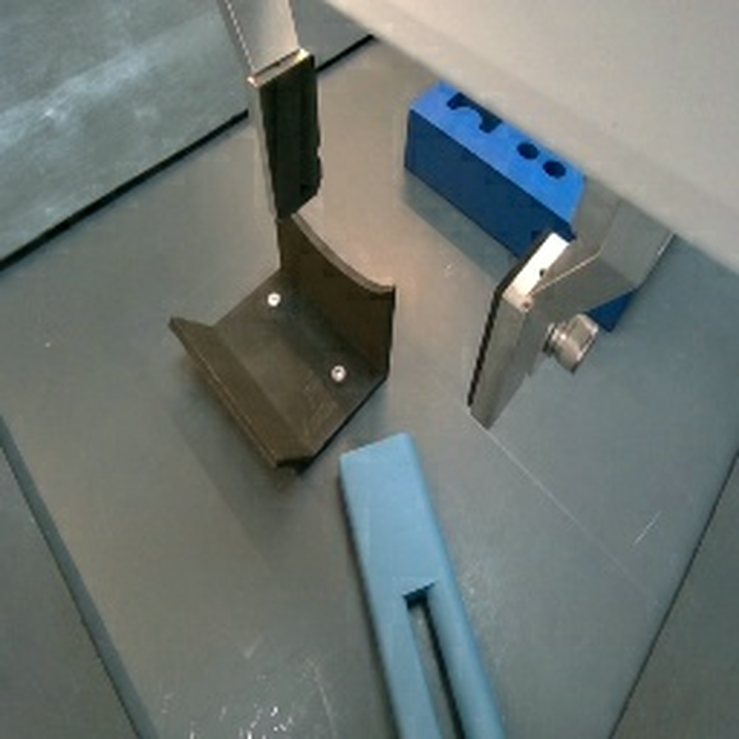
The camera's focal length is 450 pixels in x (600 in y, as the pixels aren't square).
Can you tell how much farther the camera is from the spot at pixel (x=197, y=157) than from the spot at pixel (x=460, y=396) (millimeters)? 122
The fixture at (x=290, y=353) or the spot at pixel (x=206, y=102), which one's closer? fixture at (x=290, y=353)
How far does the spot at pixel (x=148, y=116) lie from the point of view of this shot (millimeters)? 435
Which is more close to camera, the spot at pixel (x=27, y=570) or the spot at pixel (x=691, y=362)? spot at pixel (x=27, y=570)
